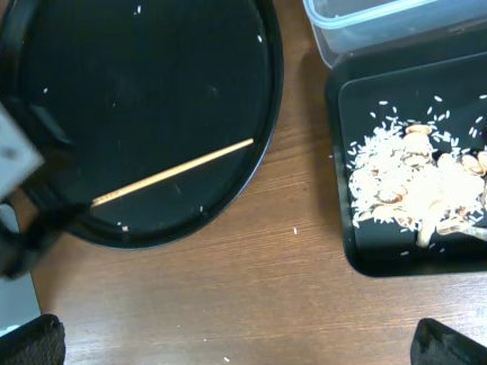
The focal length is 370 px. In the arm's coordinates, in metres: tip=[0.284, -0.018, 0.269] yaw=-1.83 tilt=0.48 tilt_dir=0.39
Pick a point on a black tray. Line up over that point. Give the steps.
Black tray: pixel (450, 69)
Spot straight below the gripper: (321, 224)
Offset right in the picture ≈ 0.108 m
Offset up in the picture ≈ 0.140 m
Picture right, in the arm's axes = (cos(yaw), sin(yaw)) = (cos(-1.83), sin(-1.83)) = (-0.256, -0.967)
Picture up, in the arm's axes = (-sin(yaw), cos(yaw)) = (0.967, -0.256)
Move = offset right * picture right + offset up * picture up = 0.108 * (-0.256, -0.967) + 0.140 * (0.967, -0.256) = (0.108, -0.140) m
New position = tip + move = (0.284, -0.018) + (0.108, -0.140) = (0.392, -0.158) m
Length of the move = sqrt(0.108^2 + (-0.140)^2) = 0.177 m
Already lined up (within 0.02 m)? 0.177 >= 0.02, so no
